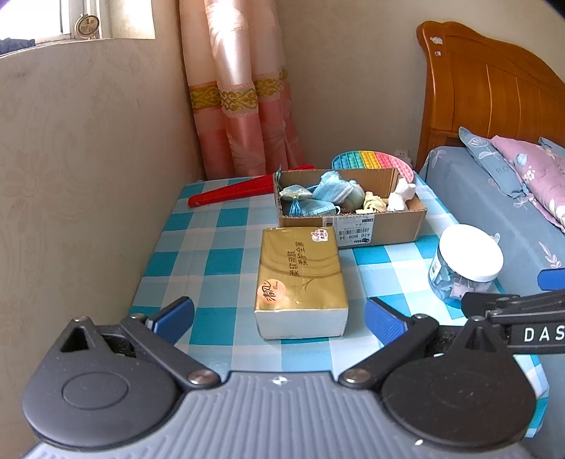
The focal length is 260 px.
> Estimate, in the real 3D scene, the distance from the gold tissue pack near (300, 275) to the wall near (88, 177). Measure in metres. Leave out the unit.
0.281
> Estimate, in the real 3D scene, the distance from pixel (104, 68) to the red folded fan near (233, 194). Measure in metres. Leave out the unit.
0.344
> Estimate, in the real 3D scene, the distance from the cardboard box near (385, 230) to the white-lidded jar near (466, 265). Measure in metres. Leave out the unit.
0.138
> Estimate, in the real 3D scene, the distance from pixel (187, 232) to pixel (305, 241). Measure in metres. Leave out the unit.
0.237
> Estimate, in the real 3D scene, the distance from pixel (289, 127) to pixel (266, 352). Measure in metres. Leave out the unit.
0.963
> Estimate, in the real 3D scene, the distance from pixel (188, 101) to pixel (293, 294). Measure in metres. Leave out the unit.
0.589
